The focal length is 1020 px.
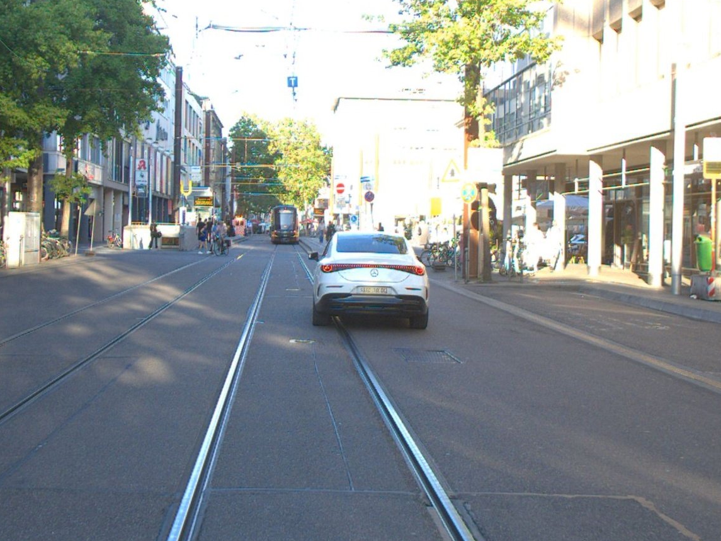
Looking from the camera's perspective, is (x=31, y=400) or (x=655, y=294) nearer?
(x=31, y=400)

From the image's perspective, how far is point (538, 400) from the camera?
9.52m

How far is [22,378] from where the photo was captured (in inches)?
404

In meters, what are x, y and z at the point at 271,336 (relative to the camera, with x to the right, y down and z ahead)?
(-1.26, 0.89, 14.39)

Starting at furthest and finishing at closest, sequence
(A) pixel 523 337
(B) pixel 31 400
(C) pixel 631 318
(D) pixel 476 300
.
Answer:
(D) pixel 476 300 → (C) pixel 631 318 → (A) pixel 523 337 → (B) pixel 31 400

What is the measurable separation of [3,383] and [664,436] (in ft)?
20.0

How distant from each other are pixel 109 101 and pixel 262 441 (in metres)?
32.6

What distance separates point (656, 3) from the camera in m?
27.7

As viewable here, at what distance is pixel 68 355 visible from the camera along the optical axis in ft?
39.5

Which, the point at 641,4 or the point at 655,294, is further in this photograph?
the point at 641,4

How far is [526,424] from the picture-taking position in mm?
8320

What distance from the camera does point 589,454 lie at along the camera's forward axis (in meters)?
7.28

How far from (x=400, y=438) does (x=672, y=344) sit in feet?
27.5

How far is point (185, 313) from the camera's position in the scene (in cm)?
1783

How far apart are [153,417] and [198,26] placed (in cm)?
2766

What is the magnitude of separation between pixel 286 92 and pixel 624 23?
1012 cm

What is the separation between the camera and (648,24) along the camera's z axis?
1100 inches

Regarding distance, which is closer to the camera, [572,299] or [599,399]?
[599,399]

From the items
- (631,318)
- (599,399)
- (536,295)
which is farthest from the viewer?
(536,295)

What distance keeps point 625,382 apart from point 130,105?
1261 inches

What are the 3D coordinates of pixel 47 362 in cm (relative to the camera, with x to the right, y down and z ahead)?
(-349, 98, 1124)

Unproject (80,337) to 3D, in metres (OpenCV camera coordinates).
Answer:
(-3.84, 0.88, 13.85)

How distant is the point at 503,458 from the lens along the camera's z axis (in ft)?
23.3
